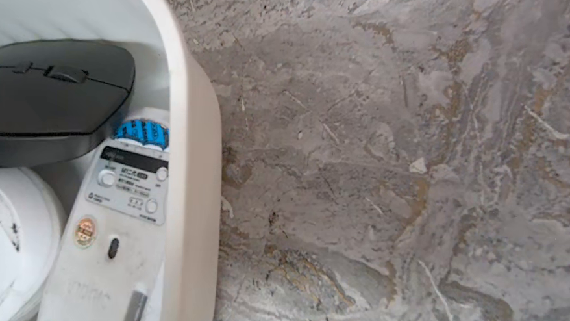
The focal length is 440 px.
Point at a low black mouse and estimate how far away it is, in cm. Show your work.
Location: (35, 101)
Edges: (30, 42), (37, 165)
Apparent span = √((37 - 30)² + (165 - 42)²) = 123 px
True span ≈ 5.1 cm
Depth = focal length · true span / apparent span = 440 · 5.1 / 123 = 18.2 cm
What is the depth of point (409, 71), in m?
0.17
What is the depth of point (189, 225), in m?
0.13
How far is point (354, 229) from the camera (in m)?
0.17
